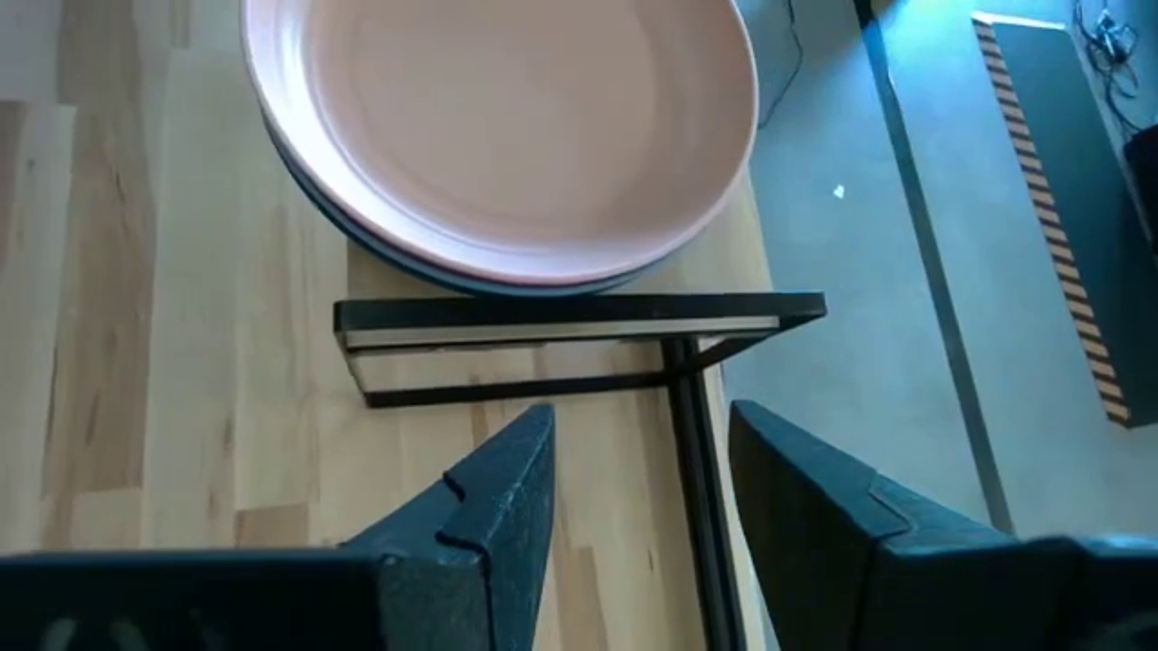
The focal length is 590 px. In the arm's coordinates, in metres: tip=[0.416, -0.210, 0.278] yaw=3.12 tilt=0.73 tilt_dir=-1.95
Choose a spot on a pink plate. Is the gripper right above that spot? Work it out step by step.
Pink plate: at (520, 129)
Going straight down, the gripper lands at: (470, 490)
Offset right in the image ≈ -0.009 m, after correcting for the viewing angle (in raw pixels, the point is right of the landing spot)
Offset up in the image ≈ 0.139 m
Image right, in the arm's axes = (cos(yaw), sin(yaw)) = (cos(3.12), sin(3.12)) = (-1.000, 0.022)
Image up, in the arm's axes = (-sin(yaw), cos(yaw)) = (-0.022, -1.000)
Move = offset right * image right + offset up * image up = -0.009 * (-1.000, 0.022) + 0.139 * (-0.022, -1.000) = (0.006, -0.139) m
Target = tip + move = (0.416, -0.210) + (0.006, -0.139) = (0.422, -0.349) m
Length of the move = sqrt(0.006^2 + (-0.139)^2) = 0.139 m
Lined up (within 0.02 m)? 0.139 >= 0.02, so no
